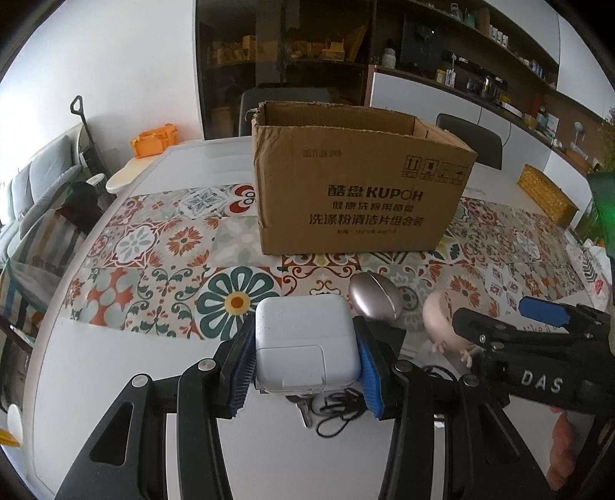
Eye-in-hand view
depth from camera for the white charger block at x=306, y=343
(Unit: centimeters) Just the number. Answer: 9.0
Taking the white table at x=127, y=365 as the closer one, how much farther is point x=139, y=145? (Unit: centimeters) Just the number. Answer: 94.1
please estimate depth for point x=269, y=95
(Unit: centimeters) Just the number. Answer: 76.7
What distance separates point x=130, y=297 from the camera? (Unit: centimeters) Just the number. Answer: 22.6
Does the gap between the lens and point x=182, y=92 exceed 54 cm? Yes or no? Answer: yes
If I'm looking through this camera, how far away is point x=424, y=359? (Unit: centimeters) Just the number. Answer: 17.9
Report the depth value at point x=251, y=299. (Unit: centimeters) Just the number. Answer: 23.8
